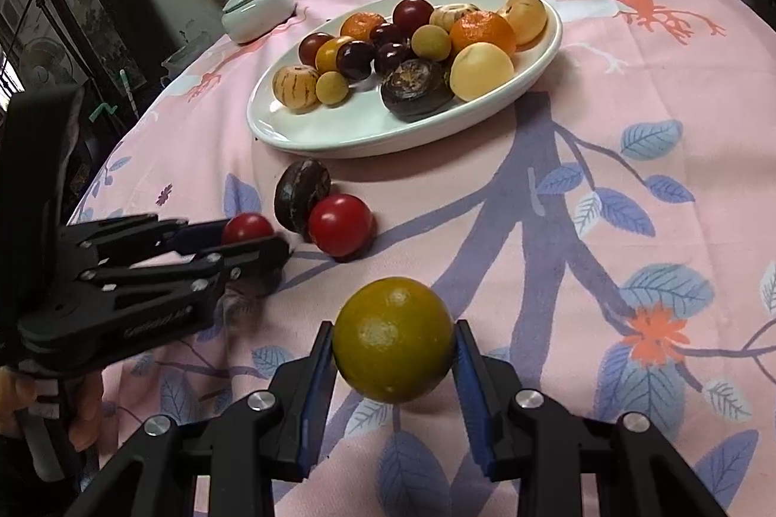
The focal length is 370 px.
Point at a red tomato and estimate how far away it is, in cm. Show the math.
Position in the image: (340, 222)
Endpoints: (318, 202), (363, 247)
Apparent span = sqrt((363 - 318)^2 + (247 - 202)^2) = 64 px
Real span ≈ 3.2 cm
Distance from the camera = focal length * real span / apparent span = 370 * 3.2 / 64 = 18.5 cm
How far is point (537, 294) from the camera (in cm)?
14.0
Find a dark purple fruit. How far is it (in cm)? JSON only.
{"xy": [416, 88], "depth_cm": 20.5}
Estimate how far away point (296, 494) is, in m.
0.12
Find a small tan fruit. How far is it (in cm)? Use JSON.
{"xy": [482, 67], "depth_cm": 18.5}
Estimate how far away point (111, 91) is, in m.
1.36
